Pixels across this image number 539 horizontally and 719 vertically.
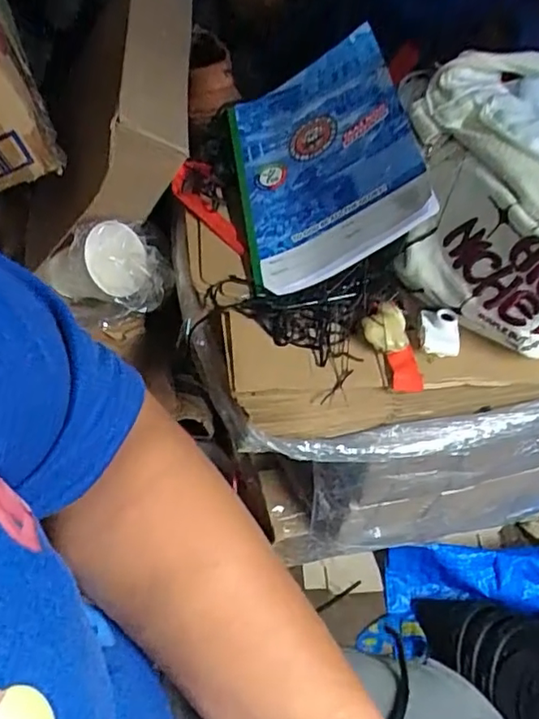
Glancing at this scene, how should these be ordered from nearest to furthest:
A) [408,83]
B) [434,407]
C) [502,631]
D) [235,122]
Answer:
[434,407] < [408,83] < [235,122] < [502,631]

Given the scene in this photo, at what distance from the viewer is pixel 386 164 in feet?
1.524

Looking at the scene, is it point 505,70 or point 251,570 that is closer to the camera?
point 251,570

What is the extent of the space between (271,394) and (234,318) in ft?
0.260

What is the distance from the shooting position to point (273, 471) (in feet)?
2.133

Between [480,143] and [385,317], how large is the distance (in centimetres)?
14.4

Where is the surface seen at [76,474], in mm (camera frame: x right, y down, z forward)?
(-87, 52, 255)

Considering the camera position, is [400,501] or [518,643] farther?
[518,643]

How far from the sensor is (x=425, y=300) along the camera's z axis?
1.540ft

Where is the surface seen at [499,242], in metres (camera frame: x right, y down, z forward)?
(0.166, -0.085, 0.409)

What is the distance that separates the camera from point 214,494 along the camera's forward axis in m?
0.285

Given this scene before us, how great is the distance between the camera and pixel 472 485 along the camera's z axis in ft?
1.832

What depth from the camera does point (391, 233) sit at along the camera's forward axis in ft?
1.437

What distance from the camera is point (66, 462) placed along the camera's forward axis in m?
0.248

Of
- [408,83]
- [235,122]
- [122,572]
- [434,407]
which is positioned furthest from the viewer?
[235,122]

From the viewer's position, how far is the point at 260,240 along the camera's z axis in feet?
1.673

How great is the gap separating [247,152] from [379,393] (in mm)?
266

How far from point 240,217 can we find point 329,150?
102mm

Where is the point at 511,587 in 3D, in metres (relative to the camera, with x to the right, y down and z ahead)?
(0.320, 0.301, 0.749)

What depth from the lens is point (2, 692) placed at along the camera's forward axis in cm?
15.5

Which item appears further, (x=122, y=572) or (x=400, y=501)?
(x=400, y=501)

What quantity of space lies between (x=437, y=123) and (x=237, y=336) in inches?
9.16

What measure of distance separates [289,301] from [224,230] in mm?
115
